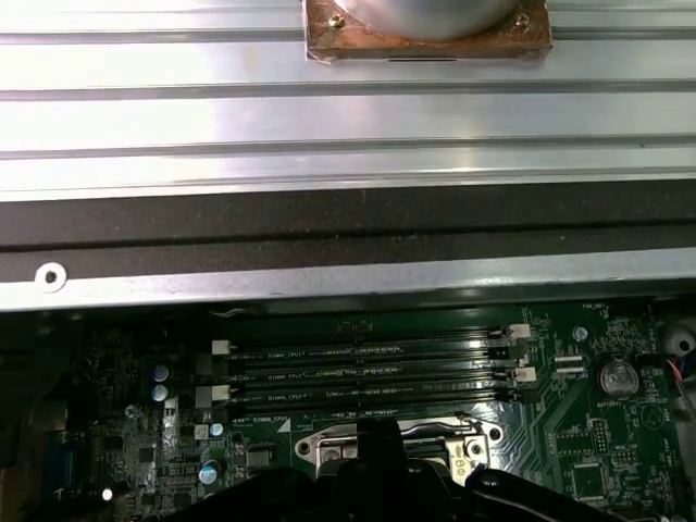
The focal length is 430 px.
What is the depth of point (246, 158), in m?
0.26
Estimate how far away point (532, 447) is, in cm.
21.3
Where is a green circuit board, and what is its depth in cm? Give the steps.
Position in the image: (593, 445)
Edge pixels: (99, 411), (670, 411)
Span in the image = 670 - 99 = 571 px
Physical span ~ 28.8 cm
Depth = focal length * physical span / span in the image = 430 * 28.8 / 571 = 21.7 cm
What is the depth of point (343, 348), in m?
0.22
